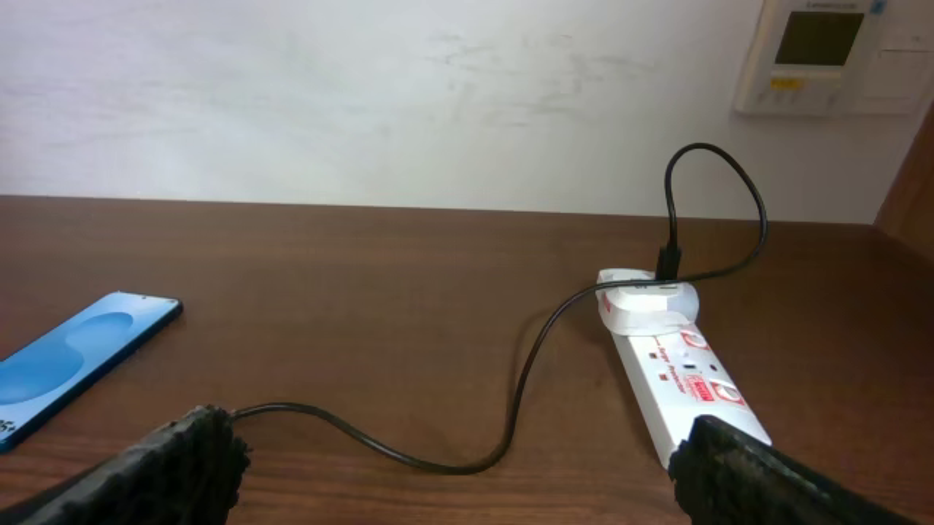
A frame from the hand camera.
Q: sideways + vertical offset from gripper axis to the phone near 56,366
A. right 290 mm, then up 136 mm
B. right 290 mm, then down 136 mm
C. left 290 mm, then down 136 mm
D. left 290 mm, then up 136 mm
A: C.
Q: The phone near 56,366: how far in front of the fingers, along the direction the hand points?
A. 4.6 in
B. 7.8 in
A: B.
